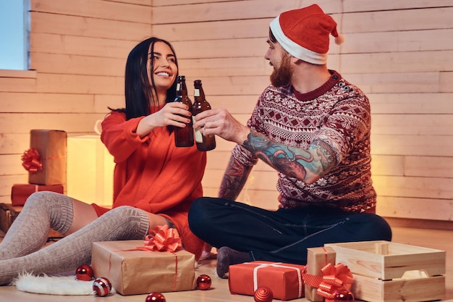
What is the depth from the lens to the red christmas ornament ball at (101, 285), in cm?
224.2
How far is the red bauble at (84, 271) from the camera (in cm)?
240.4
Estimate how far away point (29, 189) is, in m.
3.842
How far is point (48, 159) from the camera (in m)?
3.977
